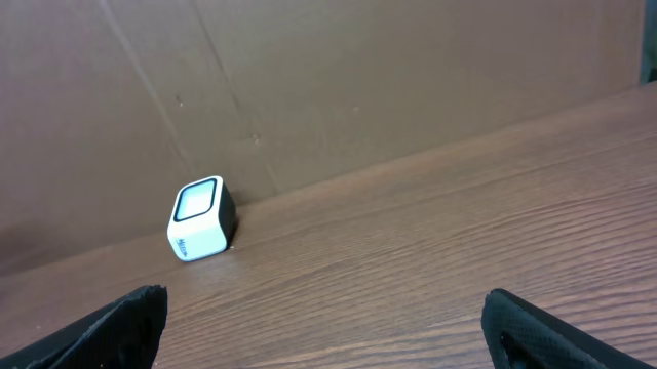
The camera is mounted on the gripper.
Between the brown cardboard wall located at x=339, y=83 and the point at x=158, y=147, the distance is 35.8 centimeters.
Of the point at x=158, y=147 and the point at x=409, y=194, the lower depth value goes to the point at x=409, y=194.
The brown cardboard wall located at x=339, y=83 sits 56.6 centimeters from the camera.
